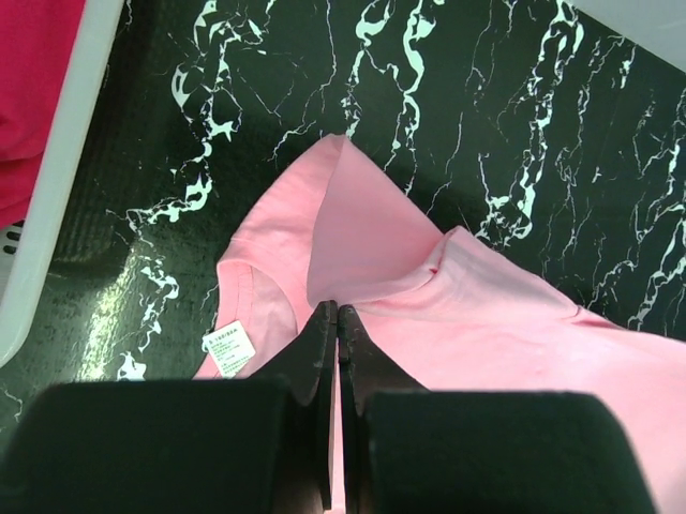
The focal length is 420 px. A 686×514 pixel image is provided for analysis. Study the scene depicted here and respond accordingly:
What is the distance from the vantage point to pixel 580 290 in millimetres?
418

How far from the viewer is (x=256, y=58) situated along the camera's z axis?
1.001ft

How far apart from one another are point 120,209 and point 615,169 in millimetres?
448

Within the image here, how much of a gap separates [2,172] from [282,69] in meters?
0.19

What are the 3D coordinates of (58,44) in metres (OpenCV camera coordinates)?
(-0.149, -0.113, 0.215)

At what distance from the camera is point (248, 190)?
315 mm

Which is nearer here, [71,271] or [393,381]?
[393,381]

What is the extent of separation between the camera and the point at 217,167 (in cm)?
30.7

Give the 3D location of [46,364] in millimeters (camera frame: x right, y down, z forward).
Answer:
(-210, 73, 291)

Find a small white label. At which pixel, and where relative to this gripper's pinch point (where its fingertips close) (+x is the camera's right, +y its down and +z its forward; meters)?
(228, 348), offset (-0.088, 0.048, 0.173)

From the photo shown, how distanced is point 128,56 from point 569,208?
395 mm

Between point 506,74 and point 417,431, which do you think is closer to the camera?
point 417,431

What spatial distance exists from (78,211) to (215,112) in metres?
0.12

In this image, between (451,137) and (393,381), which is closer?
(393,381)

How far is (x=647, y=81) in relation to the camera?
1.346 ft

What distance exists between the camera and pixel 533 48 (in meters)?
0.37

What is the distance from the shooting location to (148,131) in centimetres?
29.1

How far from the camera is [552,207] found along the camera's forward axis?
396mm
